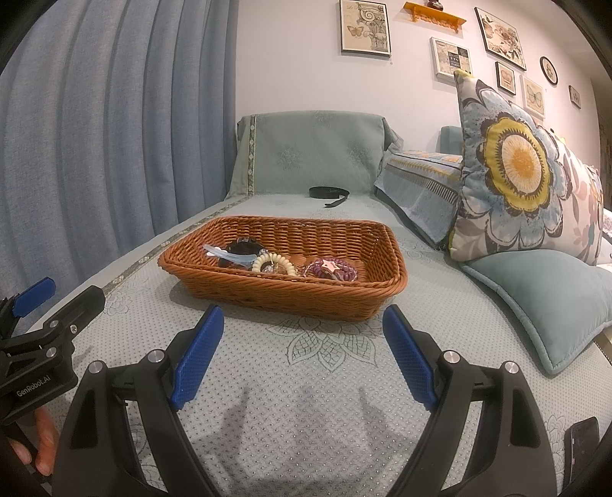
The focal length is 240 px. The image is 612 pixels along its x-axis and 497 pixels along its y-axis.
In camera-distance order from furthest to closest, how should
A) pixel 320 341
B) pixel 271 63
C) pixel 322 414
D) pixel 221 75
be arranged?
pixel 271 63 > pixel 221 75 > pixel 320 341 > pixel 322 414

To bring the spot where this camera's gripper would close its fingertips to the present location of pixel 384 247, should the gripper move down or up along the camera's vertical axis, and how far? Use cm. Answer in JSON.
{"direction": "up", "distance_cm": 3.7}

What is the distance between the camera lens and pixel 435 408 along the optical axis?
0.049 meters

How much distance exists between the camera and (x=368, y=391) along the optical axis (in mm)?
161

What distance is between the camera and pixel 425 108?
1.107 m

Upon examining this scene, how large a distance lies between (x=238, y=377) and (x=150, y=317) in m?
0.152

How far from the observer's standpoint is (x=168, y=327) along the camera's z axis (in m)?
0.228

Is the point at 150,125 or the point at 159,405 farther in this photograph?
the point at 150,125

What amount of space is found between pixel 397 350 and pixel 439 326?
0.634 feet

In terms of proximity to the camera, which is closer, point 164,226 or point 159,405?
point 159,405

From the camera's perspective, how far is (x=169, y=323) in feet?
0.772

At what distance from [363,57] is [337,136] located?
603 millimetres

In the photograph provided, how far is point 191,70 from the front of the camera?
66.1 cm

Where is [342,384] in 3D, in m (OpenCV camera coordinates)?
(0.031, 0.113, 0.170)

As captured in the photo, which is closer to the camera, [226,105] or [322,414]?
[322,414]

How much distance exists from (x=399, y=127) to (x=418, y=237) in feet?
3.199

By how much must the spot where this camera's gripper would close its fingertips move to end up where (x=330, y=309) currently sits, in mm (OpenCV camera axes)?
(24, 26, 106)

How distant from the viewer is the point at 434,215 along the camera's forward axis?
50.7cm

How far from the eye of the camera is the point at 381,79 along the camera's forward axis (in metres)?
1.075

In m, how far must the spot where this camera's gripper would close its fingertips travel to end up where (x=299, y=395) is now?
0.087

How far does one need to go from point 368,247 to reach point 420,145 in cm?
121.2

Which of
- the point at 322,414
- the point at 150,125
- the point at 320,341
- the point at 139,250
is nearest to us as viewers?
the point at 322,414

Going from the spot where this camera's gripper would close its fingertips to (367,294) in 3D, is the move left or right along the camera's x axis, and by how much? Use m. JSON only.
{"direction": "right", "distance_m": 0.052}

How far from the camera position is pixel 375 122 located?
1080 millimetres

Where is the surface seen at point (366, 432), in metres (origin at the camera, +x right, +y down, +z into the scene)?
(0.044, 0.133, 0.126)

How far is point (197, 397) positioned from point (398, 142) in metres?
1.366

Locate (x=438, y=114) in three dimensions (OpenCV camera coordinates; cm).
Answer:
(82.1, -82.4, 110.9)
